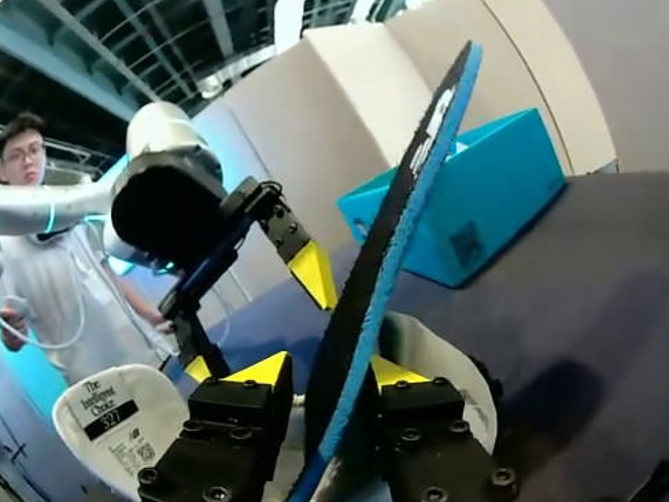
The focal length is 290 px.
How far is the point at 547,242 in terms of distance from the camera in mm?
284

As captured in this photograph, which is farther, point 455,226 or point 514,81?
point 514,81

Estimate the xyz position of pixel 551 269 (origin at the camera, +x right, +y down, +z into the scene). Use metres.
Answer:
(0.230, 0.020, 0.242)

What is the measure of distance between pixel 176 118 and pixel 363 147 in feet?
4.753

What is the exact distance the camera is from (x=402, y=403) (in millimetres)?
74

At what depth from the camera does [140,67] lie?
11.341ft

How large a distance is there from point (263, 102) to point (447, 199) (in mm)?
1724

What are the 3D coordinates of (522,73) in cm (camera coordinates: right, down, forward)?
(139.3, -129.2, 148.2)

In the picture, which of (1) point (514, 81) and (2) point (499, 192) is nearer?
(2) point (499, 192)

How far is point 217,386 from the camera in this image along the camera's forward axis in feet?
0.266

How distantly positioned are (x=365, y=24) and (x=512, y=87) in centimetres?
116.6

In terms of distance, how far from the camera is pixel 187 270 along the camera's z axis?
208 mm

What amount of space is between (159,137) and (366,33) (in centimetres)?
201.6

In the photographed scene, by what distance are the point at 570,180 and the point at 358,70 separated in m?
1.573

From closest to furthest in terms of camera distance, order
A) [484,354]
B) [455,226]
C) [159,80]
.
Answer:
[484,354], [455,226], [159,80]

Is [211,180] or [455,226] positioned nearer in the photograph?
[211,180]

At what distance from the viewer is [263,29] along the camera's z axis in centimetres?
421.2

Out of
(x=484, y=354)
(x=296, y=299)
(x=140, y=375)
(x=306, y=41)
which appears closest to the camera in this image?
(x=140, y=375)

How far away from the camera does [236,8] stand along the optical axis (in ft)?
11.084

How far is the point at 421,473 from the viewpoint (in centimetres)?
5.1

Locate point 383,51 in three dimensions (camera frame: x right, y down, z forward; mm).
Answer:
(352, -1404, 1667)

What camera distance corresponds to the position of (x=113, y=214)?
148 millimetres

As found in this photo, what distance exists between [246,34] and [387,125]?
4.652 m
